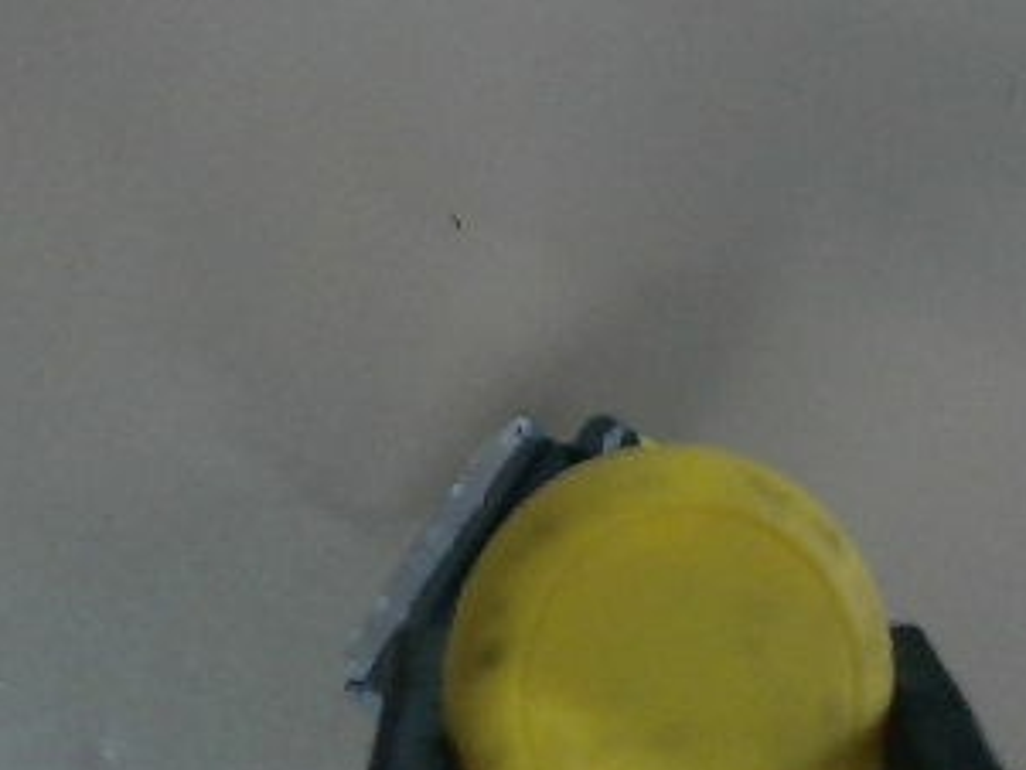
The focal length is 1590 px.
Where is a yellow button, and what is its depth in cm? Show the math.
Position in the image: (666, 669)
Edges: (448, 693), (891, 693)
Apparent size = 891 − 448 = 443 px
Real size ≈ 3.9 cm
Depth = focal length × real size ÷ apparent size = 1590 × 3.9 ÷ 443 = 14.0 cm
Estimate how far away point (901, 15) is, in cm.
23.3
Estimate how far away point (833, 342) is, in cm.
22.8
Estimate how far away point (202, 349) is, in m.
0.217
